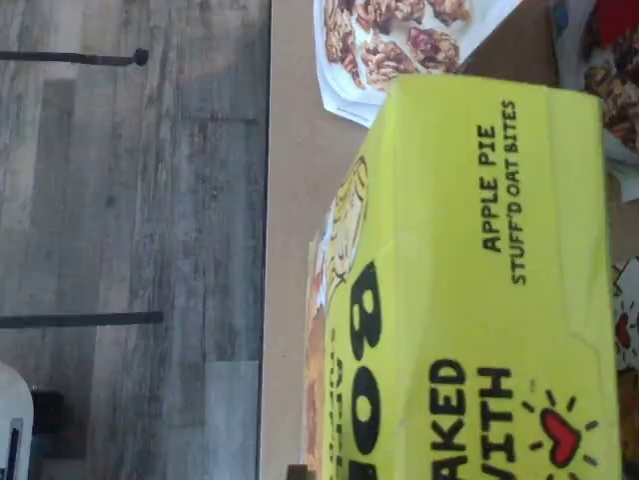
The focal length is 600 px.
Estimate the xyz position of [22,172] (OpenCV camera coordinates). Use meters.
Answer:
(-0.508, -0.130, 1.009)

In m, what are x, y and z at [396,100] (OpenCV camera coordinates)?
(0.015, -0.033, 0.132)

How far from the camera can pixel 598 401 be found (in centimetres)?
11.7

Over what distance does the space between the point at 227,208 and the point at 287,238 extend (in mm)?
763

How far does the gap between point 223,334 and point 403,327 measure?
878 mm

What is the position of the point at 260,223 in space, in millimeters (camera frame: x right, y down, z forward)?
(-116, -47, 1022)

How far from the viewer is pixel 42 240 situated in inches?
38.67

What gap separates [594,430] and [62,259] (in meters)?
0.986

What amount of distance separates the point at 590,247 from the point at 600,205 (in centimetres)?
1.0

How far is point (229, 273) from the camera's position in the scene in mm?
995

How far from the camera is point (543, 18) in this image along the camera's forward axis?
1.092 feet

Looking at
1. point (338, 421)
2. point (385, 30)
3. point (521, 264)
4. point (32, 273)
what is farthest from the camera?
point (32, 273)

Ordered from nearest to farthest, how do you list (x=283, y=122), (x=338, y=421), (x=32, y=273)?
(x=338, y=421), (x=283, y=122), (x=32, y=273)

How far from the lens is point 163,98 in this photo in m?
1.063

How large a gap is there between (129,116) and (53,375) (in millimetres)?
446

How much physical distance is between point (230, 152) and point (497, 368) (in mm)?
974

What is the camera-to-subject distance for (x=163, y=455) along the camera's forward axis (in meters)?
0.915

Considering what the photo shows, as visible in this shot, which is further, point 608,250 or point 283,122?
point 283,122

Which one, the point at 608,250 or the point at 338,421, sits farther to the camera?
the point at 338,421

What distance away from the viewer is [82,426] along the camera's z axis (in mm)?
916

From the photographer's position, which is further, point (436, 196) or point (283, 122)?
point (283, 122)

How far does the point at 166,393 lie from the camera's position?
0.938 meters

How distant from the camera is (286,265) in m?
0.276
